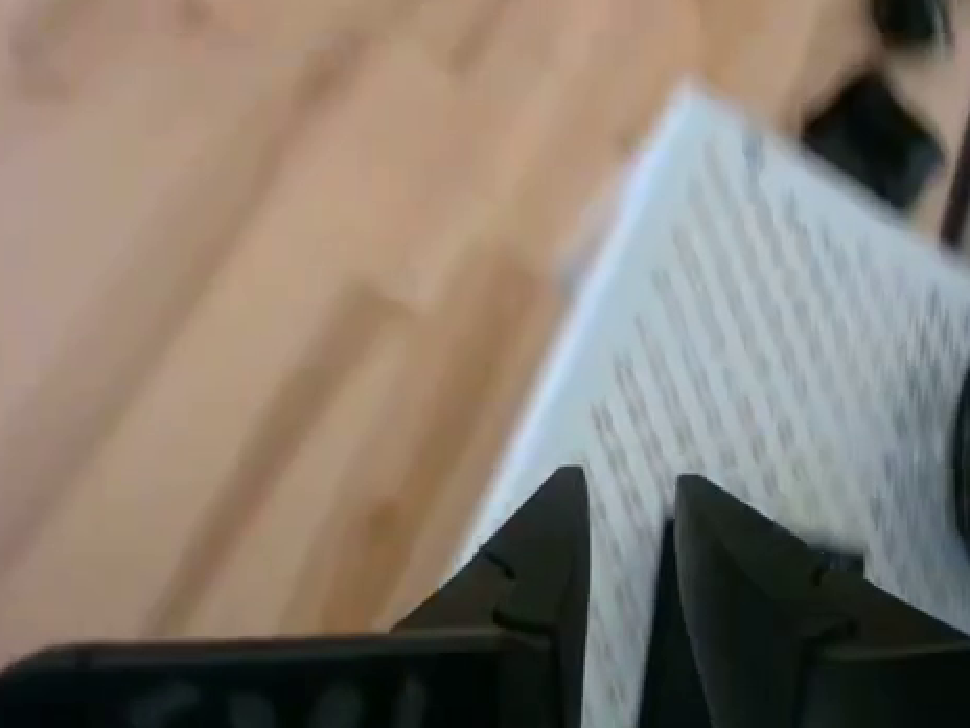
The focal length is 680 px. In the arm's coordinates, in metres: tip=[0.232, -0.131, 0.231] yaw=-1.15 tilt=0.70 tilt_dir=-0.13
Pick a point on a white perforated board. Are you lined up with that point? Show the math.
White perforated board: at (755, 365)
Going straight down, the gripper lands at: (402, 529)
Error right in the image ~ 0.078 m
Error up in the image ~ 0.047 m
Image right, in the arm's axes = (cos(yaw), sin(yaw)) = (cos(-1.15), sin(-1.15)) = (0.408, -0.913)
Image up, in the arm's axes = (-sin(yaw), cos(yaw)) = (0.913, 0.408)
Move = error right * image right + error up * image up = 0.078 * (0.408, -0.913) + 0.047 * (0.913, 0.408) = (0.075, -0.052) m
Goal = tip + move = (0.232, -0.131) + (0.075, -0.052) = (0.307, -0.183) m
Length of the move = sqrt(0.075**2 + (-0.052)**2) = 0.091 m
Lined up (within 0.02 m)? 0.091 >= 0.02, so no
